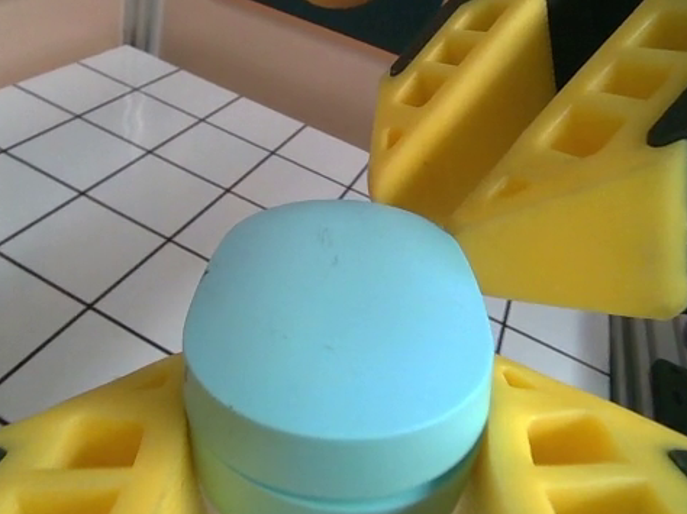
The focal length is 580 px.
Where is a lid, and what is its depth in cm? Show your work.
Location: (338, 342)
Edges: (184, 350), (493, 350)
Size in pixels = 493 - 184 = 309 px
Physical size ~ 3.6 cm
Depth = focal length * physical size / size in pixels = 580 * 3.6 / 309 = 6.8 cm
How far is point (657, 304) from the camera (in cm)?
9.5
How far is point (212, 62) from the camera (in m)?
0.84
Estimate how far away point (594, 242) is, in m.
0.09
